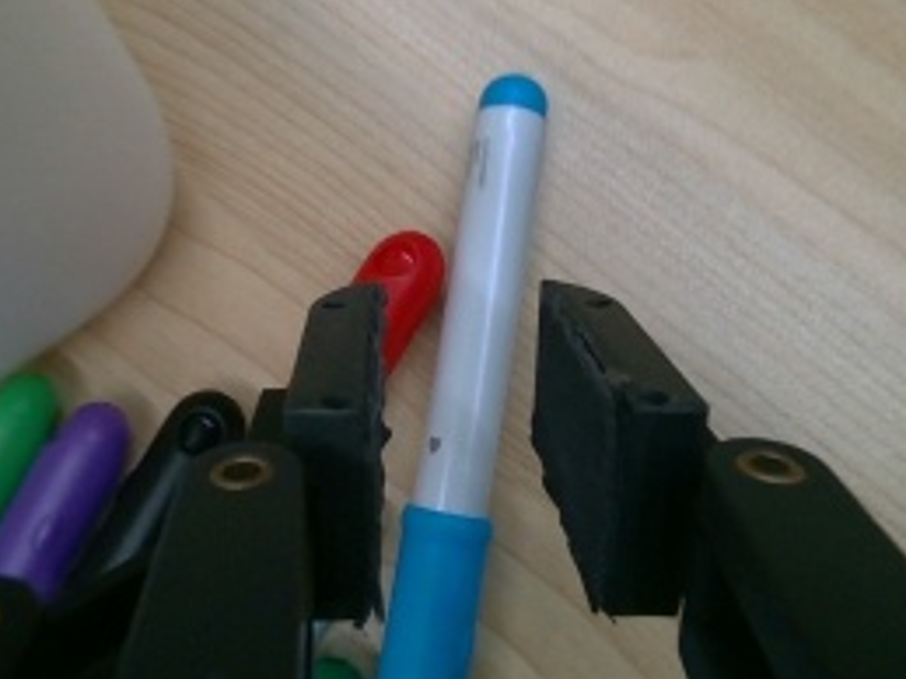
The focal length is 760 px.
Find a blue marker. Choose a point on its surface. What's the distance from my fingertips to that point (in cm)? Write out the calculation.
Where the fingertips would meet: pixel (454, 335), depth ≈ 11.2 cm
Blue marker: pixel (442, 523), depth ≈ 13.6 cm
Forward = object depth − fingertip depth = 13.6 − 11.2 = 2.4 cm
Right of the fingertips ≈ 0.0 cm
Down from the fingertips ≈ 3.5 cm
Distance = √(forward² + right² + down²) = √(2.4² + 0.0² + 3.5²) = 4.2 cm
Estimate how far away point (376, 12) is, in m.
0.176
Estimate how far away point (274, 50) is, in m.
0.176
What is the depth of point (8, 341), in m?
0.139
